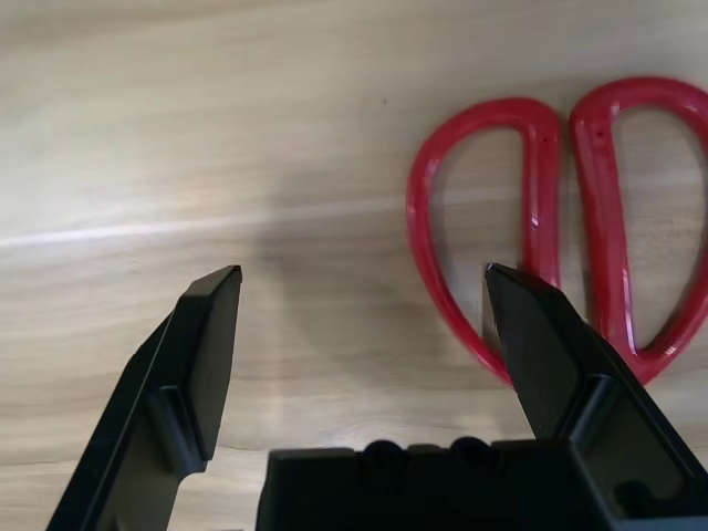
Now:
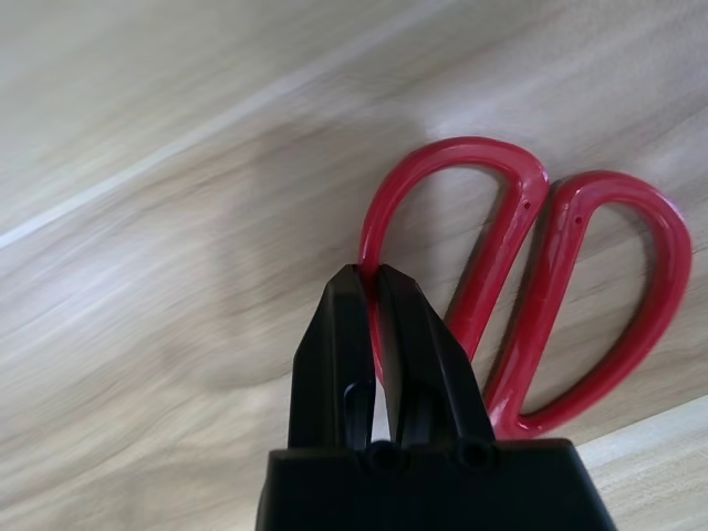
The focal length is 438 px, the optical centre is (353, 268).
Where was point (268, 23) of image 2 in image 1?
[380, 150]
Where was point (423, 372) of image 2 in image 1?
on the gripper
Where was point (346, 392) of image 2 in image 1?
on the gripper
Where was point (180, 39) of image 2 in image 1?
[302, 132]
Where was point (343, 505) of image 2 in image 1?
on the gripper
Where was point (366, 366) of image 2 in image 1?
on the gripper
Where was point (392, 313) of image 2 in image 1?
on the gripper
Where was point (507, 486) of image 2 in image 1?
on the gripper
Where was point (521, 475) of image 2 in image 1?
on the gripper
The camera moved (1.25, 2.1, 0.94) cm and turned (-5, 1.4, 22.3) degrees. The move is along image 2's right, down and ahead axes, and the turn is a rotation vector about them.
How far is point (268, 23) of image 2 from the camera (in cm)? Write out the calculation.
Match in image 1: (380, 150)
Lens distortion: small
With the camera's turn undone = (380, 150) rotated by (5, -1.4, -22.3) degrees = (315, 109)
Shift in y = 109 - 23 = 86 px
Pixels from centre = 109 - 268 = -159 px
Depth = (focal length · move down - pixels from centre · move ahead) / shift = (438 · 2.1 - (-159) · 0.94) / 86 = (919.8 - (-149.46)) / 86 = 1069.26 / 86 = 12.4 cm
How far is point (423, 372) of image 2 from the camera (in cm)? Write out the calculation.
Match in image 1: it moves with the camera, so can't triangulate
Depth ≈ 8.8 cm
